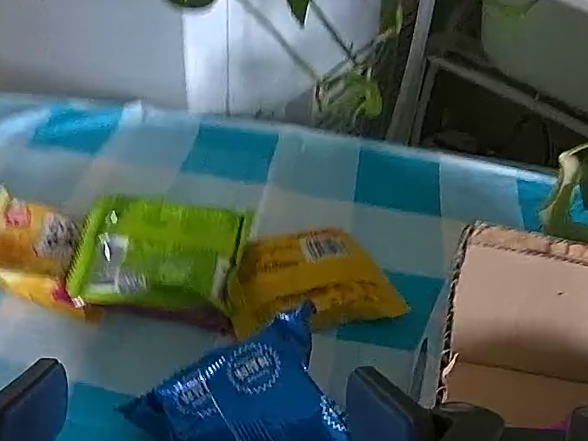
Question: Where should a text box go to avoid covering the cardboard box at (530,317), right or left?
a) left b) right
Answer: a

Question: For a grab at the centre of this view, which way should the robot correct to get the green packet at (143,252), left or right?
a) right b) left
Answer: b

Question: Would you need to subtract from the cardboard box at (530,317)'s x-coordinate to reach the centre's x?
a) yes b) no
Answer: a

